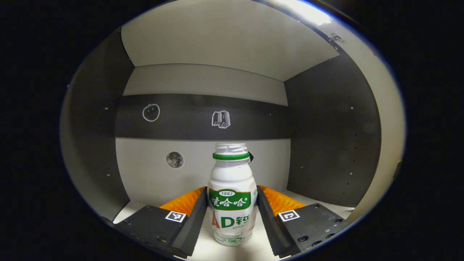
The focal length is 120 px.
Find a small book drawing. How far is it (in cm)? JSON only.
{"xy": [220, 119], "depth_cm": 26.3}
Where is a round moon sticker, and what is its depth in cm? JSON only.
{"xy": [174, 160], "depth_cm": 22.6}
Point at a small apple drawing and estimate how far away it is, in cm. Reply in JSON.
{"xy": [151, 112], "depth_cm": 21.2}
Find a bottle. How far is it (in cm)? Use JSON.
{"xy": [231, 197], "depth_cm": 9.7}
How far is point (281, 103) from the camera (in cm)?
33.7
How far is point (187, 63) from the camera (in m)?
0.25
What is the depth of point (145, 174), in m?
0.20
